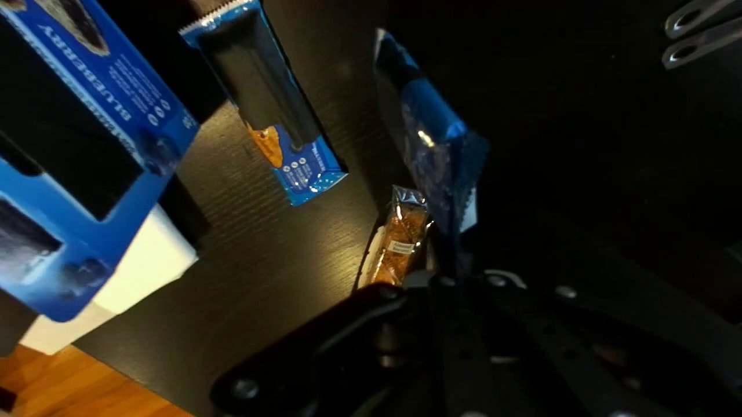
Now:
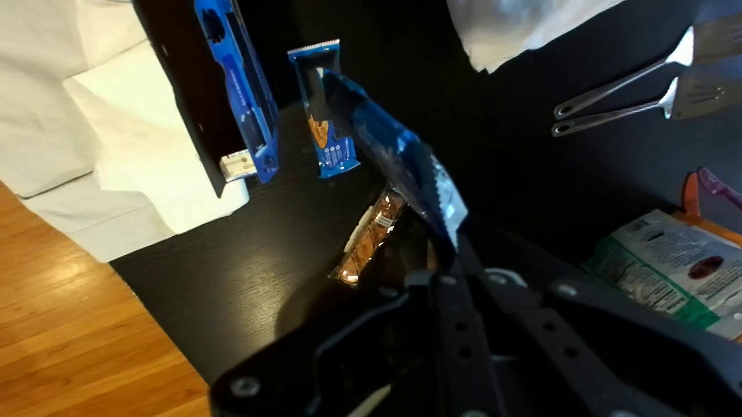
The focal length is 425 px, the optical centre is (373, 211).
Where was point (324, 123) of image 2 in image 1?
[270, 130]
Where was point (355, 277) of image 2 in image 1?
hidden
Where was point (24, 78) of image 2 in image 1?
out of view
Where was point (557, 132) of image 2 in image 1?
[674, 60]
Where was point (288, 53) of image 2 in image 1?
[182, 34]
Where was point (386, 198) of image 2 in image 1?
[398, 214]
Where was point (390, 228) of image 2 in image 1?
[411, 253]
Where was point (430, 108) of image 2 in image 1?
[440, 70]
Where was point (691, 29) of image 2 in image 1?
out of view
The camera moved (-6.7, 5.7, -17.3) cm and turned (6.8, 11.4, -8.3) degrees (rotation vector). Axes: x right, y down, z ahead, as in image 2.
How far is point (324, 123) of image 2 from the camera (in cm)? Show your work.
Match in image 1: (270, 130)
Lens distortion: small
Without the rotation = (270, 130) rotated by (-6.8, -11.4, 8.3) degrees = (188, 157)
Parallax in x = 188 - 324 = -136 px
Pixels from centre = 188 - 373 = -185 px
Depth = (focal length · move right - pixels from centre · move ahead) / parallax = (425 · (-6.7) - (-185) · (-17.3)) / (-136) = (-2847.5 - 3200.5) / (-136) = -6048 / (-136) = 44.5 cm
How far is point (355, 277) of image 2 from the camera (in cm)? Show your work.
Match in image 1: hidden, so can't triangulate
Depth ≈ 54.4 cm
